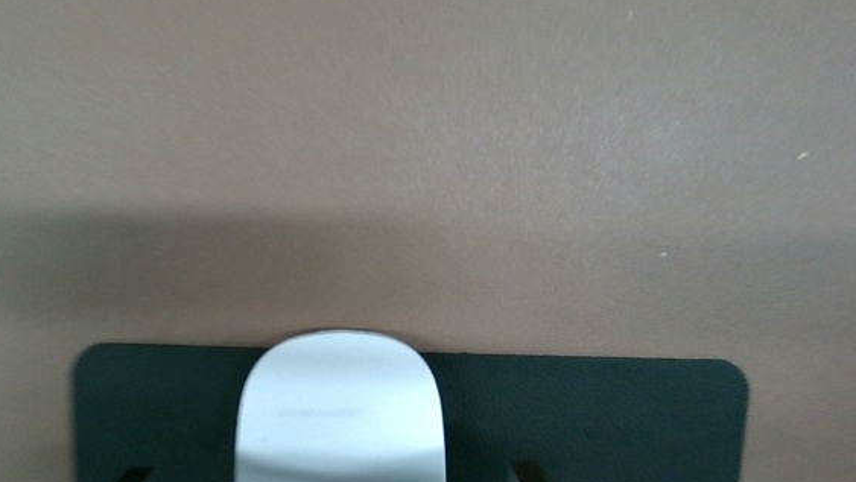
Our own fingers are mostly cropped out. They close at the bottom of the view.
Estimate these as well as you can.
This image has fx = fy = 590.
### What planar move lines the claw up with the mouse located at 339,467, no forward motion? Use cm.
Right 0.1 centimeters and up 0.3 centimeters

